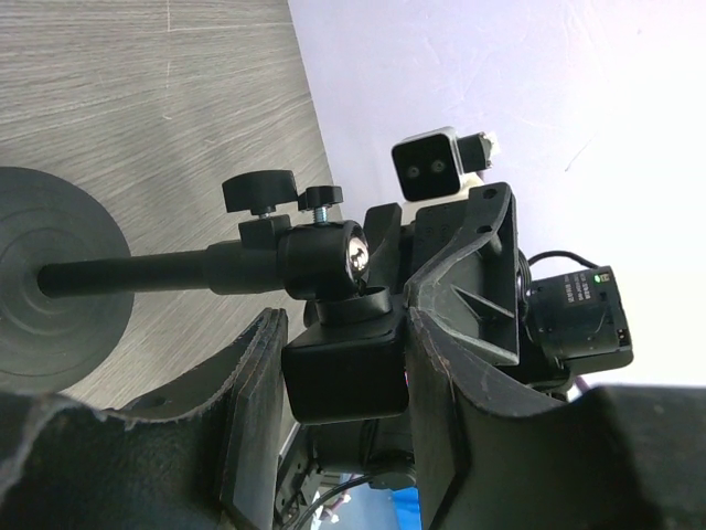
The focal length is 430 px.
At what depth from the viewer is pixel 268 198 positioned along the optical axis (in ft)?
0.49

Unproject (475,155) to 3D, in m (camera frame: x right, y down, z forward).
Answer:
(0.079, -0.073, 0.280)

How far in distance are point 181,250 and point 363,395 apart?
0.779 feet

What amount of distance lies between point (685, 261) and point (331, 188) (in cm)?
63.4

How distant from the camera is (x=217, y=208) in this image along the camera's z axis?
362 mm

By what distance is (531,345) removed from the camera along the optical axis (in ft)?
1.00

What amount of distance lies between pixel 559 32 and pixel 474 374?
1.779 feet

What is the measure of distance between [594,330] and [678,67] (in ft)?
1.33

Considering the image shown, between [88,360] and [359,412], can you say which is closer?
[359,412]

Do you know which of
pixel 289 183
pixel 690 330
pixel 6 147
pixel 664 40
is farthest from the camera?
pixel 690 330

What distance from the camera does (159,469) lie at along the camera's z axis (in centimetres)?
5.3

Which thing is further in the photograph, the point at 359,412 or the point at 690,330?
the point at 690,330

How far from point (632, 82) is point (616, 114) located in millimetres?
37

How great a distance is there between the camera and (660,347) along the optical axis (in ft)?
2.15

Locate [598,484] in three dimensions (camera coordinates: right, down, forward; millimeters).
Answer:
(23, 20, 39)

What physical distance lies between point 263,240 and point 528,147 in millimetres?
508

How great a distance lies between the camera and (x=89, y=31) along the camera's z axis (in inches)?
10.15

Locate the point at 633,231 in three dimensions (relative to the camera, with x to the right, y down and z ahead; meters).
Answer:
(0.380, -0.049, 0.582)

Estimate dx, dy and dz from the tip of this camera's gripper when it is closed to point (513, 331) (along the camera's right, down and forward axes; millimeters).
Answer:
(77, 12, 52)

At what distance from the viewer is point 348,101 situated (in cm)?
58.2

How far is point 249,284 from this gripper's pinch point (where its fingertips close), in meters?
0.04

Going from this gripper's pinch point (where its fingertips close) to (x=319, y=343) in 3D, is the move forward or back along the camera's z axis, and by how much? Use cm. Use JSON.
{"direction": "back", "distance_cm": 2.1}

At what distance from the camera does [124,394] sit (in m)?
0.26

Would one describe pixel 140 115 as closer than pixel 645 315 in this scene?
Yes

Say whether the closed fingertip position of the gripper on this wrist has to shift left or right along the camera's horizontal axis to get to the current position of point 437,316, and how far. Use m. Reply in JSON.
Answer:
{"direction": "right", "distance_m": 0.035}

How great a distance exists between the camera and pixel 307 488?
17.61 inches

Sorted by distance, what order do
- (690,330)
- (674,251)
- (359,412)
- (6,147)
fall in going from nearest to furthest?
(359,412)
(6,147)
(674,251)
(690,330)
